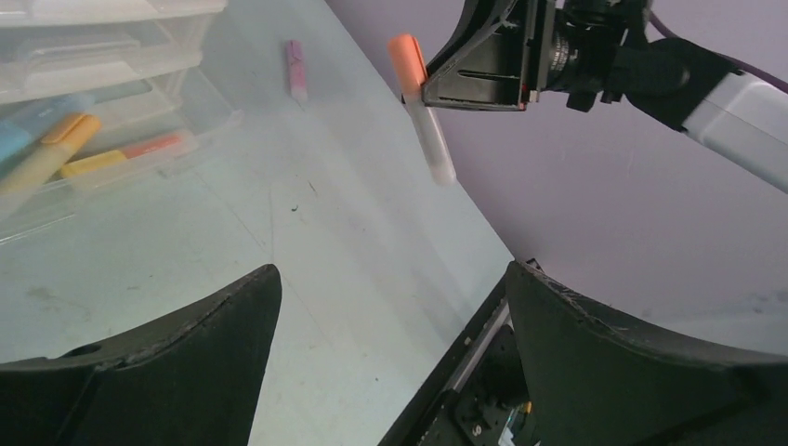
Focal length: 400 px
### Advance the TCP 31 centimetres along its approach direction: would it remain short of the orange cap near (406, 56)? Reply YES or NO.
NO

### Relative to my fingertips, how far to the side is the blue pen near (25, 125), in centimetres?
28.3 centimetres to the left

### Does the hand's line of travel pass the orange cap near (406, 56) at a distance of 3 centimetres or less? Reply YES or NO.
YES

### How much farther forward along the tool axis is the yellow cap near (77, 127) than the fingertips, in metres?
About 0.189 metres

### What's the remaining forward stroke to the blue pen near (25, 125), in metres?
About 0.172 metres

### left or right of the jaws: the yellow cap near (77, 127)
Left

